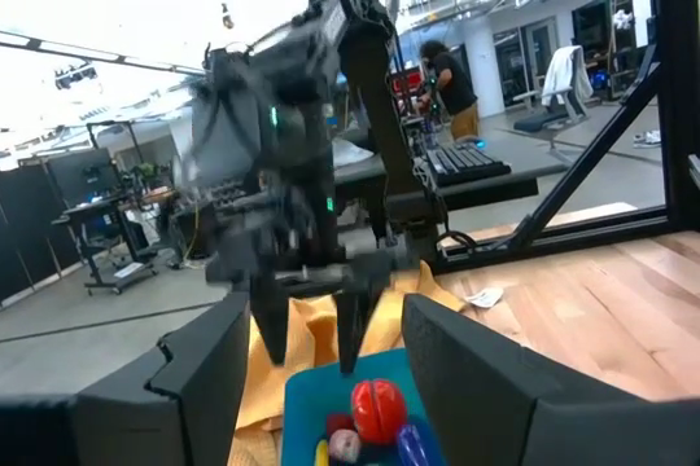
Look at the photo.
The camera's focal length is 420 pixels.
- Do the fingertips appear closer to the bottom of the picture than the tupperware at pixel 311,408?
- No.
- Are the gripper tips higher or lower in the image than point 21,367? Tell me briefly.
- The gripper tips are higher in the image.
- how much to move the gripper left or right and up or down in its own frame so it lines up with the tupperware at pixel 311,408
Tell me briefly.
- Move the gripper 0.011 m right and 0.232 m down.
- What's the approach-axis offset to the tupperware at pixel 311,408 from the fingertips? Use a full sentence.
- The approach-axis offset between the TCP and the tupperware at pixel 311,408 is 0.218 m.
